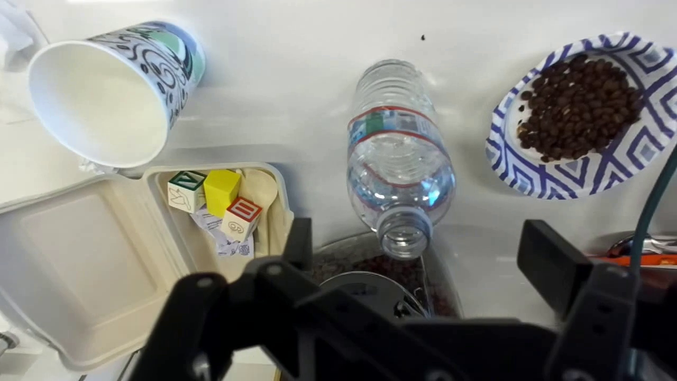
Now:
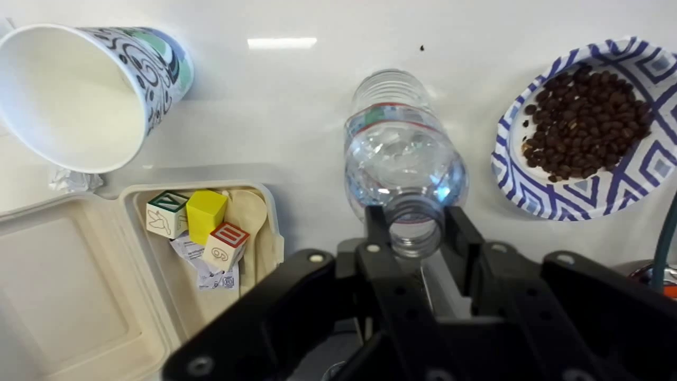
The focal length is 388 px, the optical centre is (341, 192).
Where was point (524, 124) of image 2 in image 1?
[520, 108]
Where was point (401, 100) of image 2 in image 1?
[400, 102]
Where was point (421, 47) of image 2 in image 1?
[422, 37]
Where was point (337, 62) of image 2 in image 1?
[341, 51]
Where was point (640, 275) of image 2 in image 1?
[622, 246]
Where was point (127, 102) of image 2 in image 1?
[147, 96]
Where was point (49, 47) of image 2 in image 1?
[77, 57]
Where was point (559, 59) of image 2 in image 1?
[553, 54]
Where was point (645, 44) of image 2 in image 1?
[637, 39]
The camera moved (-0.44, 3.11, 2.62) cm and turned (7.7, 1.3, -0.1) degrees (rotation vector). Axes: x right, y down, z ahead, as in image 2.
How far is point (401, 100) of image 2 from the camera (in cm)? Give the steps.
Match in image 1: (400, 102)
Lens distortion: small
With the camera's turn undone = (400, 102) rotated by (-7.7, -1.3, 0.1) degrees = (390, 156)
Disparity in y = 156 - 100 = 56 px
Pixels from centre = 156 - 192 = -36 px
Depth = (focal length * move down - pixels from centre * move ahead) / disparity = (388 * 3.11 - (-36) * 2.62) / 56 = (1206.68 - (-94.32)) / 56 = 1301 / 56 = 23.2 cm
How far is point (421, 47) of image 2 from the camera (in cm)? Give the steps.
Match in image 1: (422, 37)
Lens distortion: small
With the camera's turn undone = (422, 37) rotated by (-7.7, -1.3, 0.1) degrees = (410, 95)
Disparity in y = 95 - 47 = 48 px
Pixels from centre = 95 - 192 = -97 px
Depth = (focal length * move down - pixels from centre * move ahead) / disparity = (388 * 3.11 - (-97) * 2.62) / 48 = (1206.68 - (-254.14)) / 48 = 1460.82 / 48 = 30.4 cm
